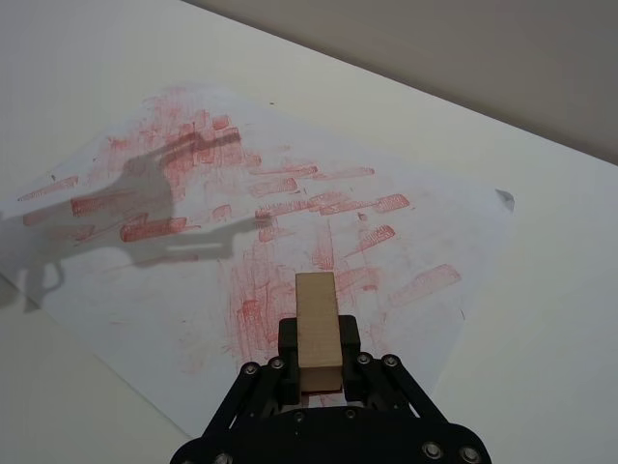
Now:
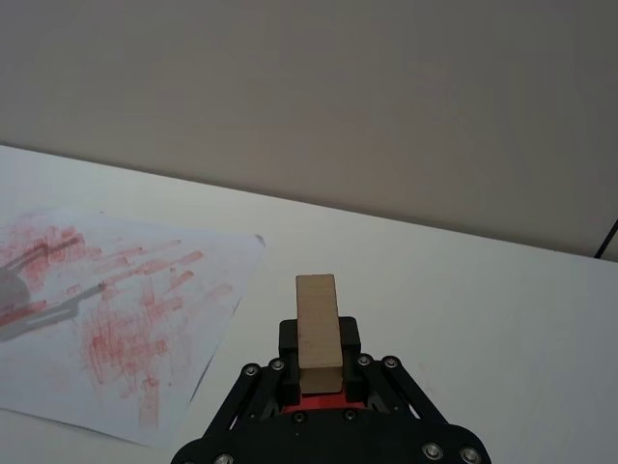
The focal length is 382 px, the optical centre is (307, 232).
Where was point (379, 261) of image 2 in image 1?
out of view
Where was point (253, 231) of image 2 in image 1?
[492, 181]
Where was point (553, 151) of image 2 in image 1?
out of view
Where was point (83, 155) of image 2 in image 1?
[247, 18]
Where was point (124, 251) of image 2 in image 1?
[292, 169]
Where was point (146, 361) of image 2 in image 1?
hidden
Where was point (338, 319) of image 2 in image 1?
on the gripper
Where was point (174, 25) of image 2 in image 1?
out of view
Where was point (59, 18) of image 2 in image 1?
out of view
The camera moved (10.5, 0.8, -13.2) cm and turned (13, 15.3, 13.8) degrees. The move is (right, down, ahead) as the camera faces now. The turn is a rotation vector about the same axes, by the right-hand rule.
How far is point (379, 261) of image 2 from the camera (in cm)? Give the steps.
Match in image 1: out of view, so can't triangulate
Depth ≈ 36.5 cm
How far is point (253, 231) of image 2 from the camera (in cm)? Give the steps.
Match in image 1: (492, 181)
Lens distortion: small
Without the rotation = (492, 181) rotated by (-13, -15.3, -13.8) degrees = (371, 241)
Parallax in x = 371 - 253 = 118 px
Pixels from centre = 371 - 307 = 64 px
Depth = (focal length × move right - pixels from centre × move ahead) / parallax = (382 × 10.5 - 64 × (-13.2)) / 118 = (4011 - (-844.8)) / 118 = 4855.8 / 118 = 41.2 cm
